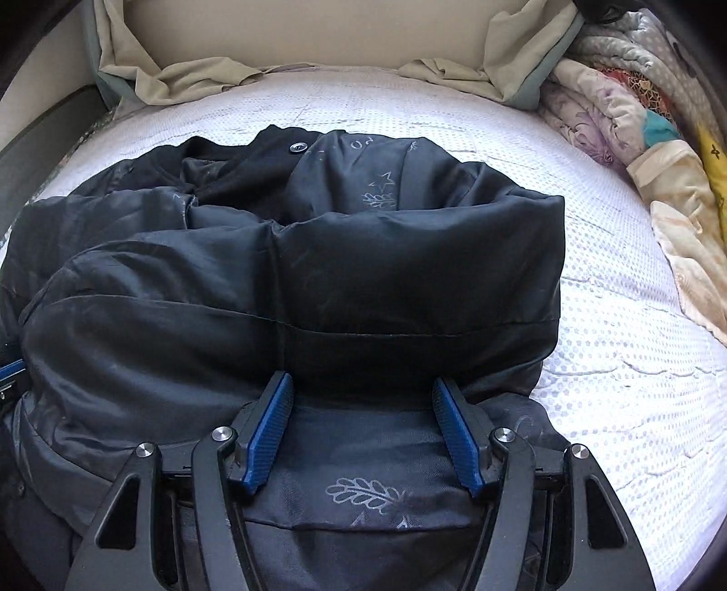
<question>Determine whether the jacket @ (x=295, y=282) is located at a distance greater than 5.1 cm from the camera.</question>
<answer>Yes.</answer>
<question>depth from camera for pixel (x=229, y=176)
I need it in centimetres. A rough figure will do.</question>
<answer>Approx. 19 cm.</answer>
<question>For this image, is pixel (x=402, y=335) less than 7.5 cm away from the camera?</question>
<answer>No.</answer>
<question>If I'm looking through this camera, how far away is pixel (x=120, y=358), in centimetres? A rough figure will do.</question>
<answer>Approx. 9 cm.</answer>
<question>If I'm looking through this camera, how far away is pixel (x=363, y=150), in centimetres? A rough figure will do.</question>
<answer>Approx. 17 cm.</answer>
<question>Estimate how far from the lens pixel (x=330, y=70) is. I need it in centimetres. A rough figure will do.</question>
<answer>Approx. 50 cm.</answer>
